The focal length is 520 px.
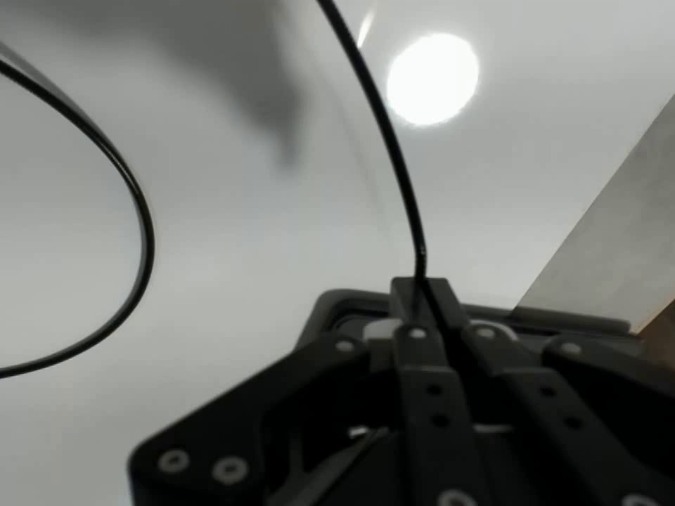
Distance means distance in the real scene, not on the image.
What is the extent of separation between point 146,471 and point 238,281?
0.18 m

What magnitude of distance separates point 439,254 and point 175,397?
0.571 ft

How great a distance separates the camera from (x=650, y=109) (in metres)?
0.24

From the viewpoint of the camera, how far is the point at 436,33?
0.20 metres

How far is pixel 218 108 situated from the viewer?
195 mm

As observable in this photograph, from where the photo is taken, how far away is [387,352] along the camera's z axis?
0.13m

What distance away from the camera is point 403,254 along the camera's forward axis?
0.878 feet

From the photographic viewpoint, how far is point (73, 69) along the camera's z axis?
17.5cm

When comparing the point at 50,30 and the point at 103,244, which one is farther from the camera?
the point at 103,244

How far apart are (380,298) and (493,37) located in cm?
14.2

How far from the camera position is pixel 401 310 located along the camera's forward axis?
0.15 m

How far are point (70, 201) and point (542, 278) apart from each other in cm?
26.6

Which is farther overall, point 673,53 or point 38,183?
point 673,53

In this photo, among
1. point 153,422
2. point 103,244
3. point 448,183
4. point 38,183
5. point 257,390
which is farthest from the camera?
point 153,422

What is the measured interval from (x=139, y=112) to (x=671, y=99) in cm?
25.8

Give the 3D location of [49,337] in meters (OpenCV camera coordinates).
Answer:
(-0.140, 0.041, 0.250)

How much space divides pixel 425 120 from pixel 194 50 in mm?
96

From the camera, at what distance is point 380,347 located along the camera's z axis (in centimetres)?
13.0

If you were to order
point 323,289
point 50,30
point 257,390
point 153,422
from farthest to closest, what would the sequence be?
point 153,422
point 323,289
point 50,30
point 257,390

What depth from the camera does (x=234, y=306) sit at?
266 millimetres

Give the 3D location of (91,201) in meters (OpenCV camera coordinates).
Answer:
(-0.099, -0.021, 0.208)

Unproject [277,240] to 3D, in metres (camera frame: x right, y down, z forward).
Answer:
(-0.028, -0.006, 0.243)

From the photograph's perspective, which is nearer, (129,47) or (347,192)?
(129,47)
